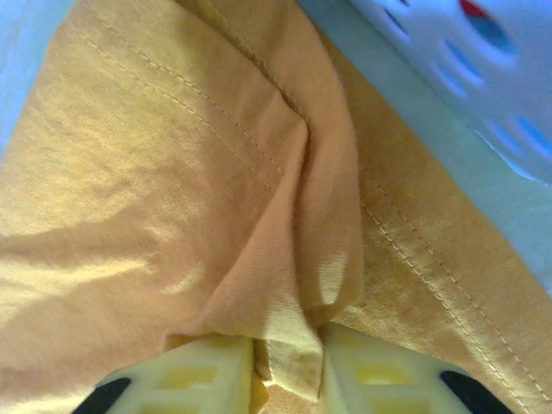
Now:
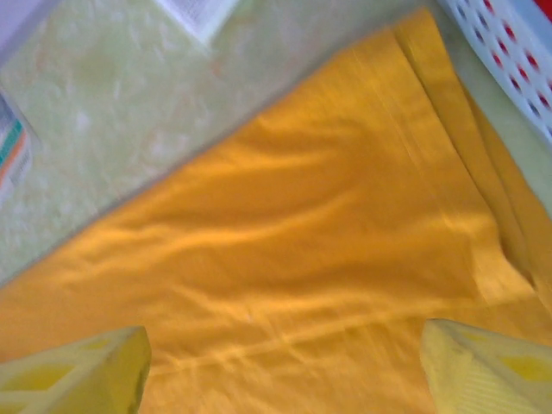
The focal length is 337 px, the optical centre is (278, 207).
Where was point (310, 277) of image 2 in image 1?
hidden
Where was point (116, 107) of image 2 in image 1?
out of view
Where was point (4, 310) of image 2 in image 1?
out of view
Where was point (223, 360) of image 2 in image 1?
out of view
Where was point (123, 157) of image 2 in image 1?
out of view
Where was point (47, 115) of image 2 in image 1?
out of view
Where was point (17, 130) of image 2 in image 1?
out of view
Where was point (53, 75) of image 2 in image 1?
out of view
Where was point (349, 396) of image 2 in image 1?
out of view
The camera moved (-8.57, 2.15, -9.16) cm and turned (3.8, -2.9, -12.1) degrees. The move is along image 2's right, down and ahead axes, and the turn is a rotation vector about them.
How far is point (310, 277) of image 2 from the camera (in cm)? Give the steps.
Match in image 1: hidden, so can't triangulate
Depth ≈ 21.9 cm
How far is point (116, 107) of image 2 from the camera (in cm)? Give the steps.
Match in image 1: out of view, so can't triangulate
Depth ≈ 28.8 cm
